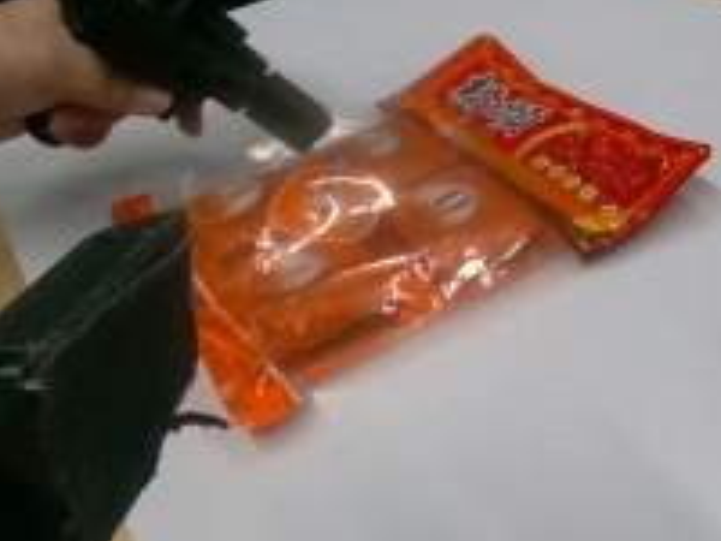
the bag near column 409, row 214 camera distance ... 37.4 cm
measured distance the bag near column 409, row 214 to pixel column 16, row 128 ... 20.0 cm
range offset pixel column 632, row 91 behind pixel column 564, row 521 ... 20.0 cm
